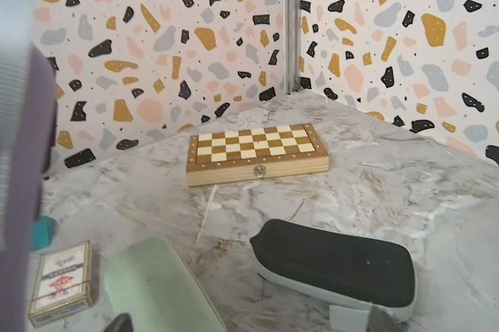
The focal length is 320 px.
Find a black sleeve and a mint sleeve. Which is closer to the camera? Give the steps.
Black sleeve: pixel (333, 269), depth ≈ 33.6 cm
Mint sleeve: pixel (172, 324), depth ≈ 29.7 cm
Depths: 29.7 < 33.6
Closer to the camera: mint sleeve
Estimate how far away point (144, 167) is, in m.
0.60
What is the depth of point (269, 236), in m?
0.38
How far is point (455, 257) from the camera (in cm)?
39.1
